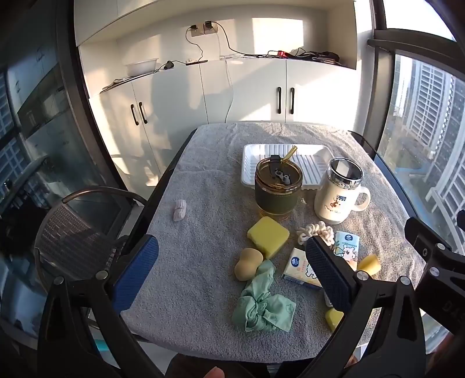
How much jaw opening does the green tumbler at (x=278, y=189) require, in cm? 8.5 cm
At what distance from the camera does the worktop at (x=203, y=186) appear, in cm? 46.7 cm
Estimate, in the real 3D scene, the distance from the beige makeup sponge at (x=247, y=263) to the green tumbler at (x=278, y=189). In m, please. 0.132 m
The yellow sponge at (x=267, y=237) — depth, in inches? 12.2 in
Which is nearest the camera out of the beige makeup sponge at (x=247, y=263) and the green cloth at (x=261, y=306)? the green cloth
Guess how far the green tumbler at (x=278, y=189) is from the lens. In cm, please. 29.1 cm
